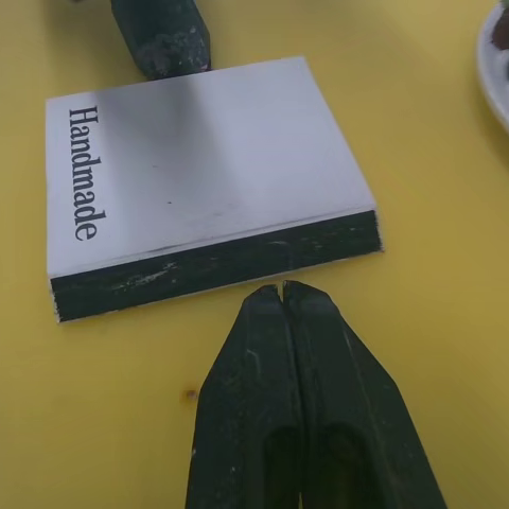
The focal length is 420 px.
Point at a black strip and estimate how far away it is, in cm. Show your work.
Location: (144, 281)
Endpoints: (55, 300), (378, 231)
Apparent size = sqrt((378 - 55)**2 + (300 - 231)**2) = 330 px
Real size ~ 8.3 cm
Distance from the camera = focal length * real size / apparent size = 420 * 8.3 / 330 = 10.6 cm
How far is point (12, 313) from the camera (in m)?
0.10
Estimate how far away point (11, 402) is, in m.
0.09
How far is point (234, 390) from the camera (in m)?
0.06
